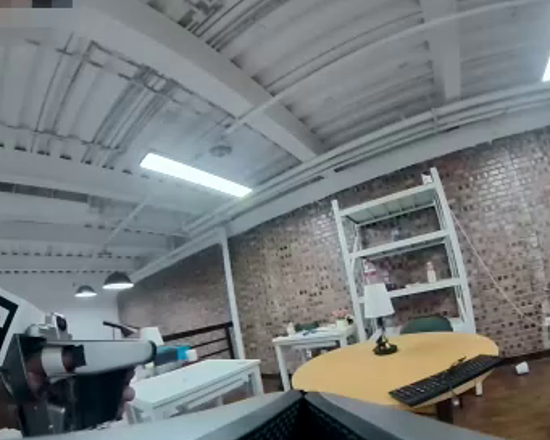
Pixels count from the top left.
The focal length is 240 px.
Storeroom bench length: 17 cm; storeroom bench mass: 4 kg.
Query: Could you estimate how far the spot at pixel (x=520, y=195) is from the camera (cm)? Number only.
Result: 181
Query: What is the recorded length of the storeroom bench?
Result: The recorded length of the storeroom bench is 17 cm.
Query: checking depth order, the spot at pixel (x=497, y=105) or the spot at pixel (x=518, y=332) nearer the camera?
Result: spot at pixel (x=518, y=332)
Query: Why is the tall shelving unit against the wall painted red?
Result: The shelving unit is not red; it is white.
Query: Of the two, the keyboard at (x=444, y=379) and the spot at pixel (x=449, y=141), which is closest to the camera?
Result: keyboard at (x=444, y=379)
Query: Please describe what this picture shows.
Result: The picture shows a tilted view of an indoor room with a patterned brick wall, a white ceiling with exposed pipes, a shelving unit, and several tables holding various items, with dark equipment in the foreground.
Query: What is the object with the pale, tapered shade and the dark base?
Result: It is a small table lamp.
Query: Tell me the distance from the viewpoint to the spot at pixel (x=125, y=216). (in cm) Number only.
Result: 368
